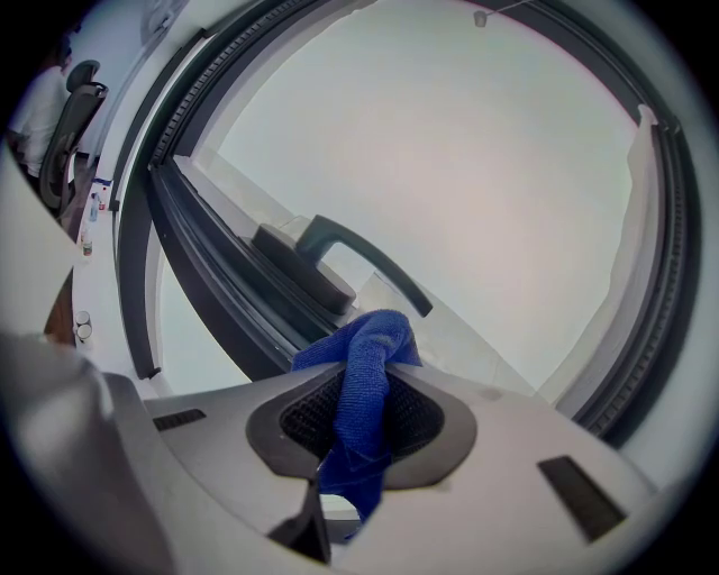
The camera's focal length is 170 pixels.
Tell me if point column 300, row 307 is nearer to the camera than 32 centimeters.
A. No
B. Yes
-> B. Yes
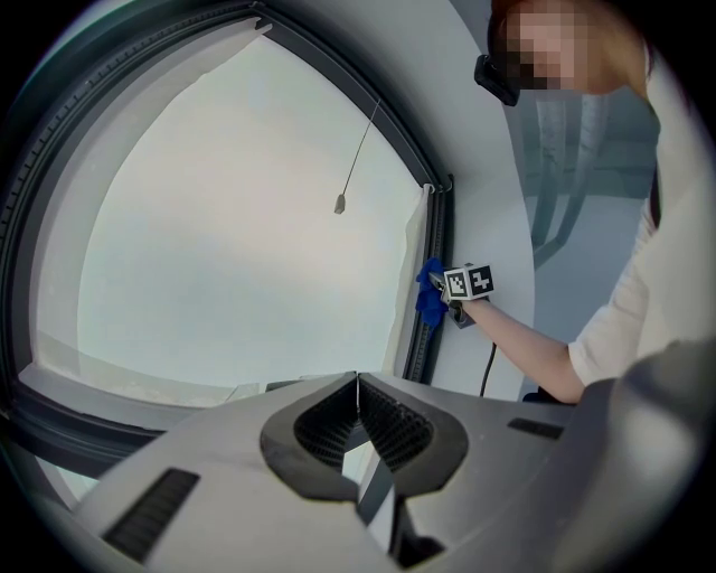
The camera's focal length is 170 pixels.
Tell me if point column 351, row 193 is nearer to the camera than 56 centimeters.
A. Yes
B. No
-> A. Yes
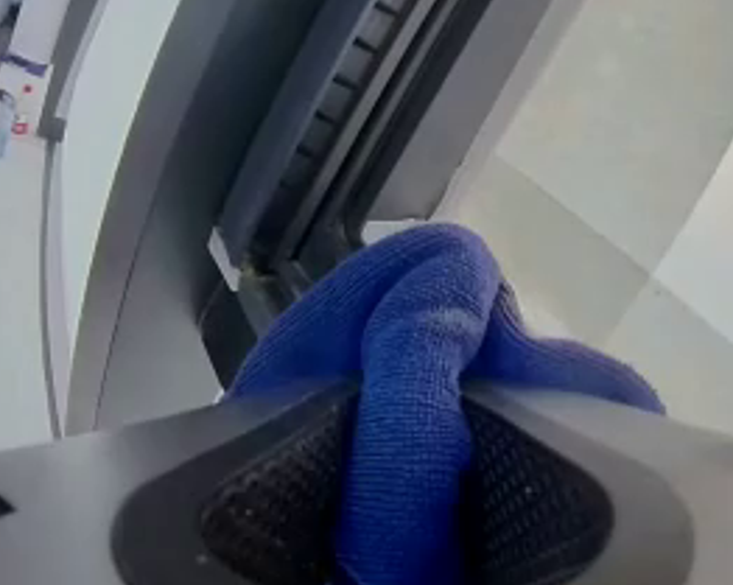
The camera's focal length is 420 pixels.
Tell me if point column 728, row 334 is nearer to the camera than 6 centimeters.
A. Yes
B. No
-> B. No
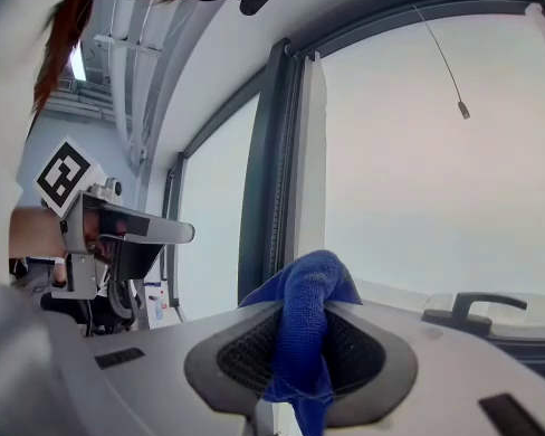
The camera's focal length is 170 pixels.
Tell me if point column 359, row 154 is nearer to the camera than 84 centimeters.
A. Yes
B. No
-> A. Yes
